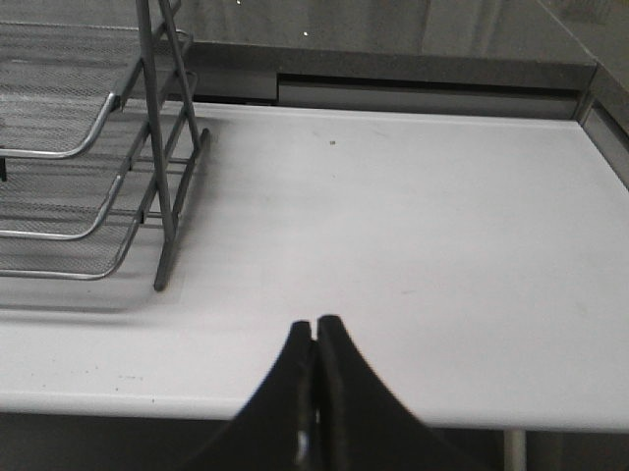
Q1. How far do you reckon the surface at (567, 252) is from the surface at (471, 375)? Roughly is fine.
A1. 21 cm

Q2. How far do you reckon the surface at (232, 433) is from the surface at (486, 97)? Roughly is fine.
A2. 75 cm

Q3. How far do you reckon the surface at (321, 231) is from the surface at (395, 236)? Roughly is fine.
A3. 8 cm

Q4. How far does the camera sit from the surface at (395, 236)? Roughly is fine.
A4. 55 cm

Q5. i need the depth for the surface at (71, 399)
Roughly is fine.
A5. 39 cm

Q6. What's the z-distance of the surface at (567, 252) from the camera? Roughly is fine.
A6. 54 cm

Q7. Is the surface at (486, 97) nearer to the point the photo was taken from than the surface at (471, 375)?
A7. Nope

